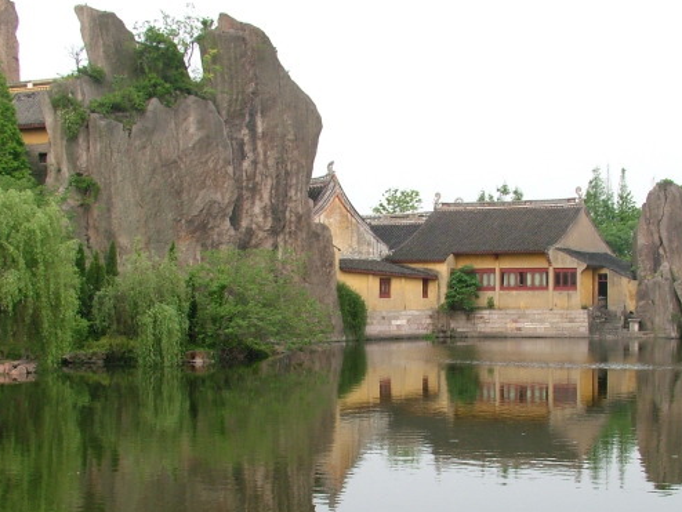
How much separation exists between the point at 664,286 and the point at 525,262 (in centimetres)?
615

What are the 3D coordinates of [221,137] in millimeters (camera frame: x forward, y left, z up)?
(36897, 3642, 3600)

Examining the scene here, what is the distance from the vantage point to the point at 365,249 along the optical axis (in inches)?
2027

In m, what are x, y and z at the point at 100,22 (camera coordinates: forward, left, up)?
(36.58, 7.22, 6.96)

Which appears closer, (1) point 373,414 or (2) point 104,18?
(1) point 373,414

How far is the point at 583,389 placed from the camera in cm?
2353

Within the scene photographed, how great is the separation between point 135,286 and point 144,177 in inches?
258

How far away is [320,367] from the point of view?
3001 centimetres

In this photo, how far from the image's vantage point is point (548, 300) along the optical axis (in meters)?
52.5

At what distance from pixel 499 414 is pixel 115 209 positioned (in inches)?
732

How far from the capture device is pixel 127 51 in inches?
1449

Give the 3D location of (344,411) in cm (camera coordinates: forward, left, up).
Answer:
(1896, -5, -250)

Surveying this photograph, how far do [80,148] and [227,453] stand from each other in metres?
22.6

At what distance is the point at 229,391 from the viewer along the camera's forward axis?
22.2 m

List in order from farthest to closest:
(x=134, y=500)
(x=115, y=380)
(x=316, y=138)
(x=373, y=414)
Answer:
(x=316, y=138), (x=115, y=380), (x=373, y=414), (x=134, y=500)

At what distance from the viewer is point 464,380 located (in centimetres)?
2627

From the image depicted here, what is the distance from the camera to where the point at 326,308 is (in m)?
38.6

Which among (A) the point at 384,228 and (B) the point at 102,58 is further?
(A) the point at 384,228

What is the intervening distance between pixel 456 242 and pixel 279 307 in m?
23.9

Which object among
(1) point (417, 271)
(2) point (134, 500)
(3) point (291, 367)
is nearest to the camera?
(2) point (134, 500)

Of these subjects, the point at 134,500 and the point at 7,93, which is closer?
the point at 134,500

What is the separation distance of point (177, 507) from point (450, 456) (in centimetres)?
455

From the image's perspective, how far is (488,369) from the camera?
3022cm
